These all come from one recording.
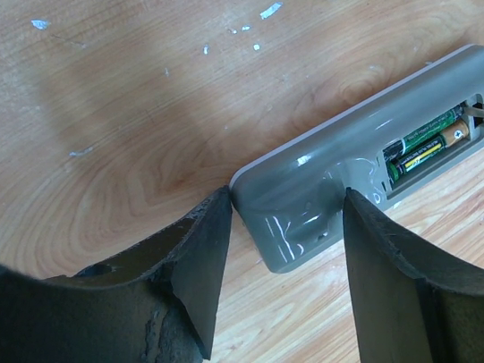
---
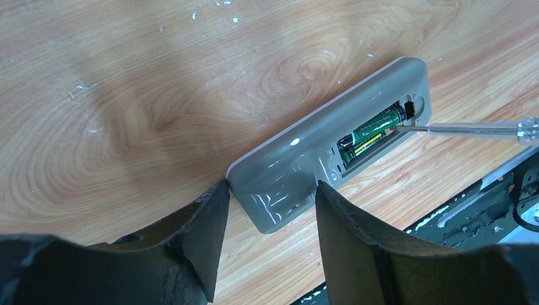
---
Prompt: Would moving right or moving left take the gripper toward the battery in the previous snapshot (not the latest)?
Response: Right

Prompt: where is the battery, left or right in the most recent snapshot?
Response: Right

